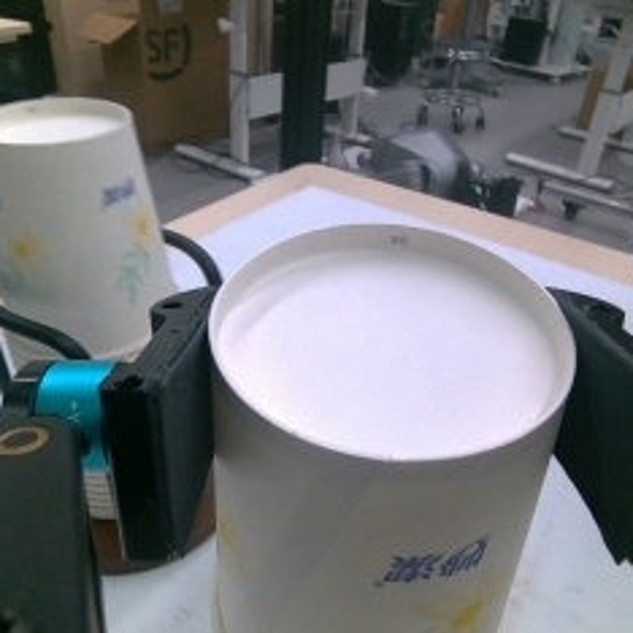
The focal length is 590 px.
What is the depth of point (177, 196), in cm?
216.8
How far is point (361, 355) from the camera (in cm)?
9.1
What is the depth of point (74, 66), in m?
2.482
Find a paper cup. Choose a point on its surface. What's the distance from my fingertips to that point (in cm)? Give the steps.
Where the fingertips would meet: at (381, 356), depth ≈ 11.2 cm
Paper cup: at (393, 344), depth ≈ 9.3 cm
Forward = object depth − fingertip depth = 9.3 − 11.2 = -1.9 cm
Right of the fingertips ≈ 0.0 cm
Down from the fingertips ≈ -0.3 cm
Distance = √(forward² + right² + down²) = √((-1.9)² + 0.0² + (-0.3)²) = 1.9 cm
